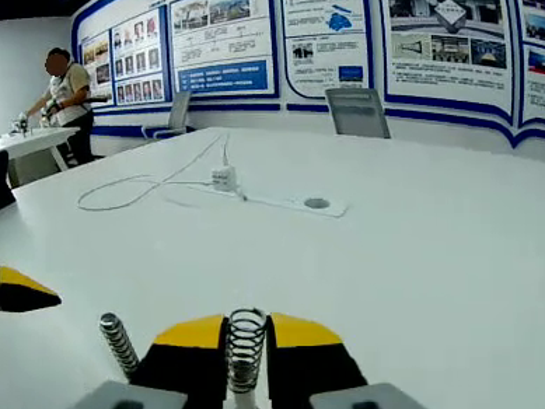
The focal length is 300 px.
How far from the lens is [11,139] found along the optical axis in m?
1.780

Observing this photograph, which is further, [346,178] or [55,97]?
[55,97]

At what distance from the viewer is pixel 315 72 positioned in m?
2.031

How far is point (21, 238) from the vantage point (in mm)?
334

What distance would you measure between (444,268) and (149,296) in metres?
0.307

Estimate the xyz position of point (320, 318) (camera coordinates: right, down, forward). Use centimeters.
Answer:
(4.1, 9.6, 23.4)

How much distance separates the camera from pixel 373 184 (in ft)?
1.740

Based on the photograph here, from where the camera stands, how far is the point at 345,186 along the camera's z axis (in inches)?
20.59

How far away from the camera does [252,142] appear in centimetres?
91.1

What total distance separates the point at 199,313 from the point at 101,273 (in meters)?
0.133

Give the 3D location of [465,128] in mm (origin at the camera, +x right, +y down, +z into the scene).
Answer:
(1347, -486, 1668)

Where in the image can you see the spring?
[244, 350]

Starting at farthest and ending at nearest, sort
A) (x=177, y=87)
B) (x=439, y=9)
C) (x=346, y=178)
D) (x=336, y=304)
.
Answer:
(x=177, y=87), (x=439, y=9), (x=346, y=178), (x=336, y=304)

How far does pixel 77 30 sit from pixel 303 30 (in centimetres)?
373.5

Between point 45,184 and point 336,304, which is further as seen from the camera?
point 45,184

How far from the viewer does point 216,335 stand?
3.57 inches

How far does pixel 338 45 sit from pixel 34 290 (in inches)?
86.12

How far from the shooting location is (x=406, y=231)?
0.361 meters
